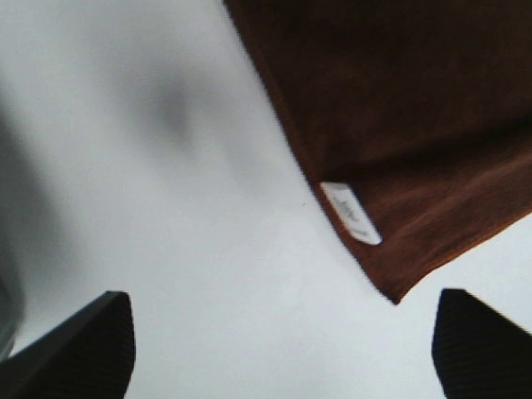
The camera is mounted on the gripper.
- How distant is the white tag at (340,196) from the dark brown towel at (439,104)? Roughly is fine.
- about 6 cm
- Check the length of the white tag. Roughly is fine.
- about 3 cm
